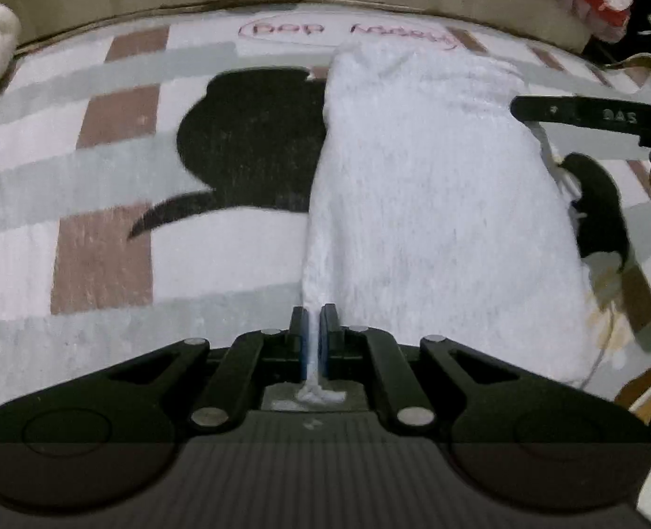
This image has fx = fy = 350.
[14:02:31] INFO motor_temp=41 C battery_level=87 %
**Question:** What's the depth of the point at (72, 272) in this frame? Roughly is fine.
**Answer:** about 7 in

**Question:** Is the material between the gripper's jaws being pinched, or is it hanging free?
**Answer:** Pinched between the jaws

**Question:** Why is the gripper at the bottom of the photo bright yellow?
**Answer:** The gripper isn't yellow; it's black.

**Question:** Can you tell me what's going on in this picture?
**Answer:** A black gripper holds the edge of a white cloth lying on a checked fabric with black printed shapes, while part of another black tool shows at the right.

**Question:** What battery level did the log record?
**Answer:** The log recorded a battery level of 87%.

